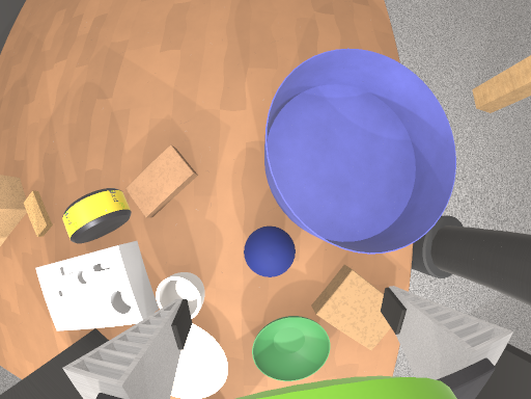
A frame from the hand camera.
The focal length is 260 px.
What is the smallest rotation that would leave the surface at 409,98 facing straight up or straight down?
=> 90°.
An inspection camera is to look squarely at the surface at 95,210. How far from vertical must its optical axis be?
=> 35°.
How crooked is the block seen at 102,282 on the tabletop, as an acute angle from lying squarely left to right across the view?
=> 16°.
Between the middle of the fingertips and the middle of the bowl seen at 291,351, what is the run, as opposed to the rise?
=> 12.9 centimetres.
